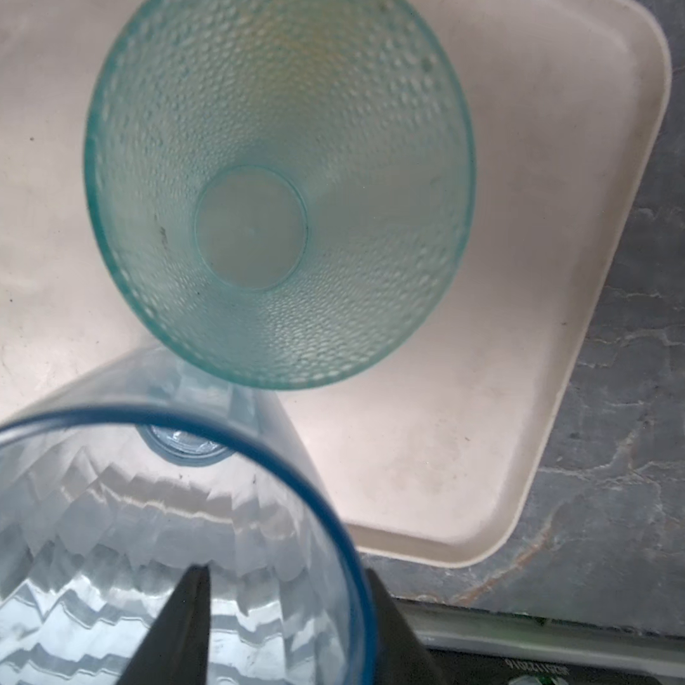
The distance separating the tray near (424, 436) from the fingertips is 15.2 cm.
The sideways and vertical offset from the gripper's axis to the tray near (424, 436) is 7.8 cm right and 5.5 cm down.
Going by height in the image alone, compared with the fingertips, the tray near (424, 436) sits higher.
